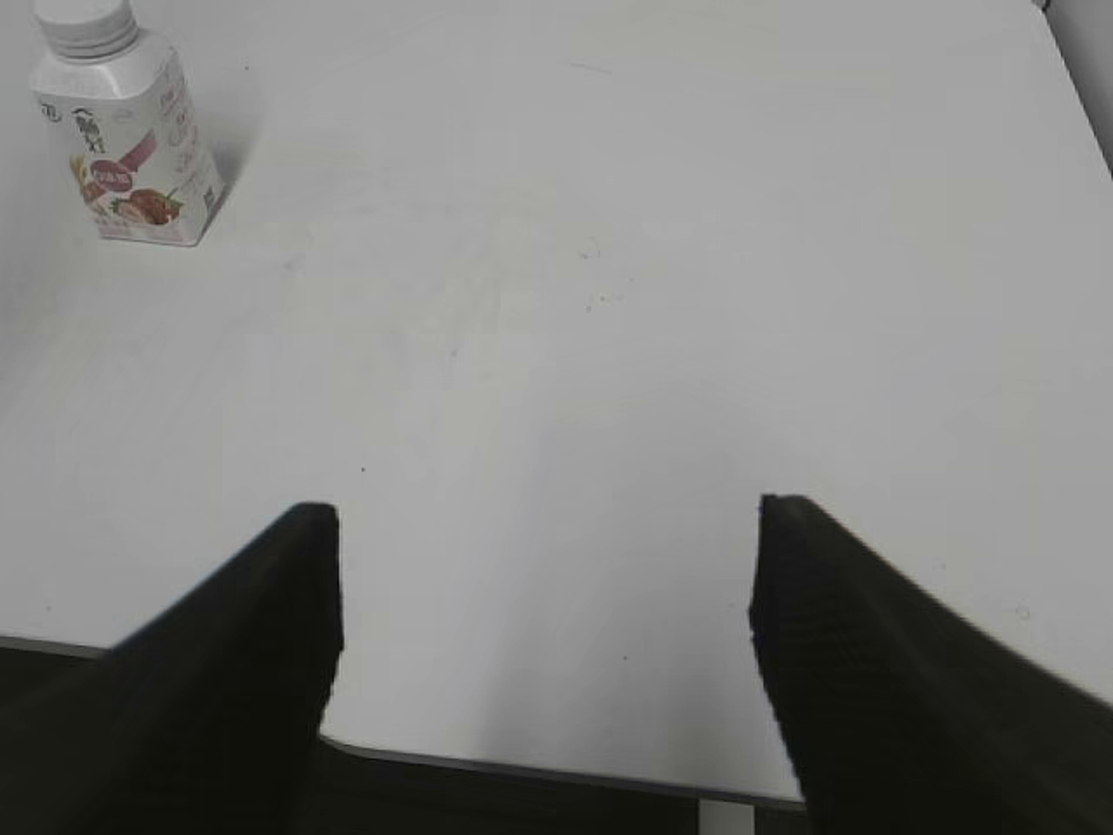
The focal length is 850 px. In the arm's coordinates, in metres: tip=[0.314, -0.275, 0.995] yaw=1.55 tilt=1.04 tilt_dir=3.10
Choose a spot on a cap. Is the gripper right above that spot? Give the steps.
Cap: pixel (86, 26)
Spot straight below the gripper: (522, 807)
Error right in the picture ~ -0.169 m
Error up in the picture ~ 0.256 m
Picture right, in the arm's axes = (cos(yaw), sin(yaw)) = (cos(1.55), sin(1.55)) = (0.021, 1.000)
Picture up, in the arm's axes = (-sin(yaw), cos(yaw)) = (-1.000, 0.021)
Move = error right * picture right + error up * picture up = -0.169 * (0.021, 1.000) + 0.256 * (-1.000, 0.021) = (-0.260, -0.164) m
Goal = tip + move = (0.314, -0.275) + (-0.260, -0.164) = (0.054, -0.439) m
Distance to move = sqrt((-0.260)**2 + (-0.164)**2) = 0.307 m
Lined up (within 0.02 m)? 0.307 >= 0.02, so no
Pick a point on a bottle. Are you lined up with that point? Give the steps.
Bottle: pixel (127, 141)
Spot straight below the gripper: (522, 807)
Error right in the picture ~ -0.167 m
Error up in the picture ~ 0.246 m
Picture right, in the arm's axes = (cos(yaw), sin(yaw)) = (cos(1.55), sin(1.55)) = (0.021, 1.000)
Picture up, in the arm's axes = (-sin(yaw), cos(yaw)) = (-1.000, 0.021)
Move = error right * picture right + error up * picture up = -0.167 * (0.021, 1.000) + 0.246 * (-1.000, 0.021) = (-0.250, -0.162) m
Goal = tip + move = (0.314, -0.275) + (-0.250, -0.162) = (0.064, -0.437) m
Distance to move = sqrt((-0.250)**2 + (-0.162)**2) = 0.298 m
Lined up (within 0.02 m)? 0.298 >= 0.02, so no
